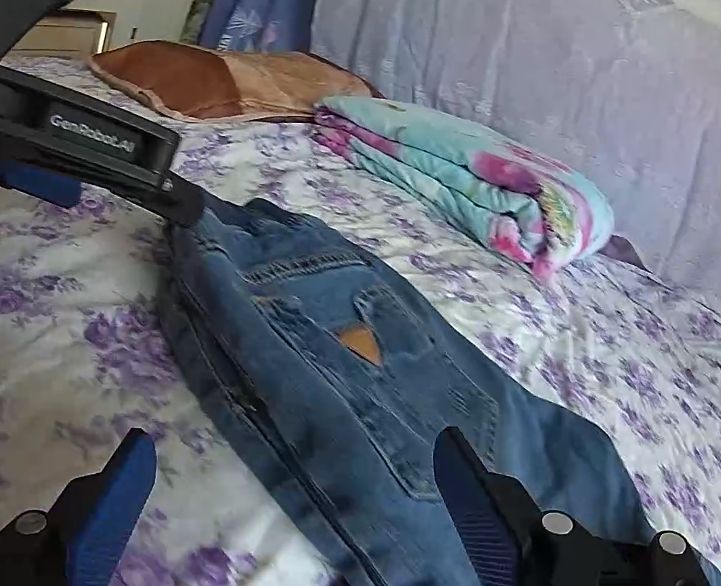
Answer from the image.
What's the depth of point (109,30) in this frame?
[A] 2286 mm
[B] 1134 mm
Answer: B
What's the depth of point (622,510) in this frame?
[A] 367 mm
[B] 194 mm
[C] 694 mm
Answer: B
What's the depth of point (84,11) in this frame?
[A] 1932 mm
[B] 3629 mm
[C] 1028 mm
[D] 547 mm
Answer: C
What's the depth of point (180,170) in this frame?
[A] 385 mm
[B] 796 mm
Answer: A
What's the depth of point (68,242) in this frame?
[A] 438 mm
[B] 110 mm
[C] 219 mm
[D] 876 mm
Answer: C
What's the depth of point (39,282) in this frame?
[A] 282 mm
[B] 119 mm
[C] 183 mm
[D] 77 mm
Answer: C
